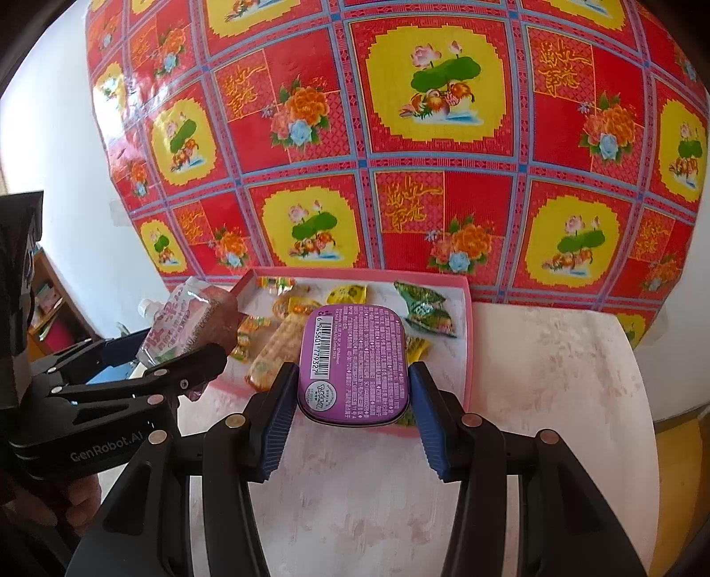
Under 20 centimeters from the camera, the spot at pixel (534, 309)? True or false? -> false
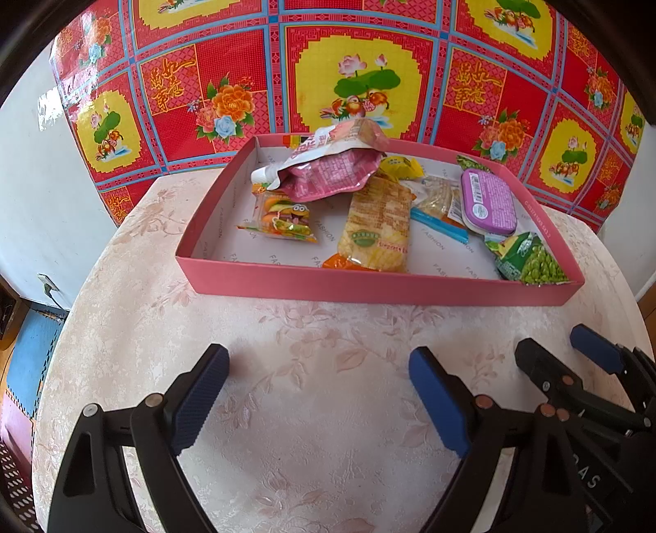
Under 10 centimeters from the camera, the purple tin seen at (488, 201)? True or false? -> false
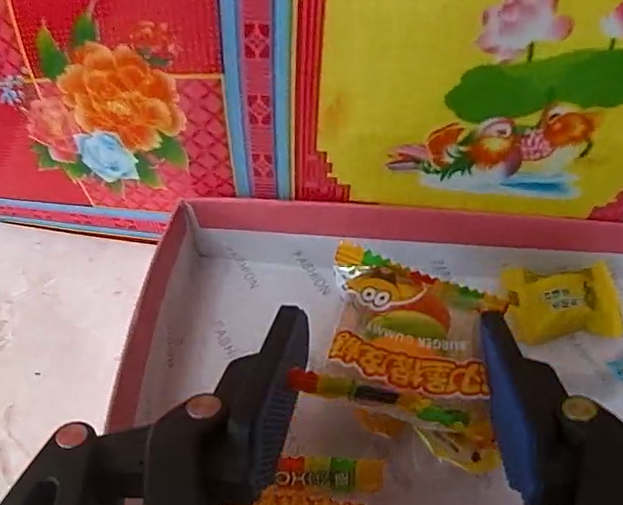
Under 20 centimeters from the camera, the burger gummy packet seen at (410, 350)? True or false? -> true
